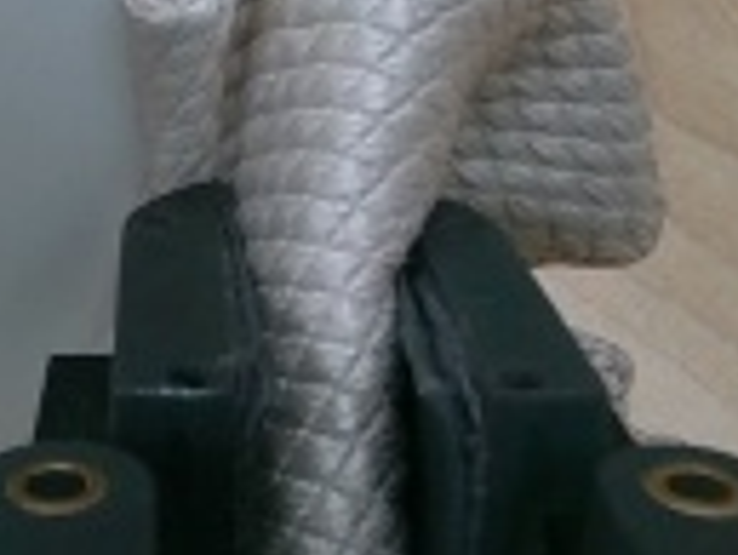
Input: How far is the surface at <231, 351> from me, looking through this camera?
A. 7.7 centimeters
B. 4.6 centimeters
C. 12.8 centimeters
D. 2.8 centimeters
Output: A
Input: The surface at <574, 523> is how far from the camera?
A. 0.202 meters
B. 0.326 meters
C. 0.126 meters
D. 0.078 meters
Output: D
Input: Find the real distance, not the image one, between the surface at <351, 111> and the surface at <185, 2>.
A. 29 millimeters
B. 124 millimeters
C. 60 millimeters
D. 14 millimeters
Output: D
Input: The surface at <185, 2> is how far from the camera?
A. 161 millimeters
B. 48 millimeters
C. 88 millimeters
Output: C
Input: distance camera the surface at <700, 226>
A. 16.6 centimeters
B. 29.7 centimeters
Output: A
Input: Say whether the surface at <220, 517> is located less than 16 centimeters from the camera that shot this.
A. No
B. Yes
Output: B
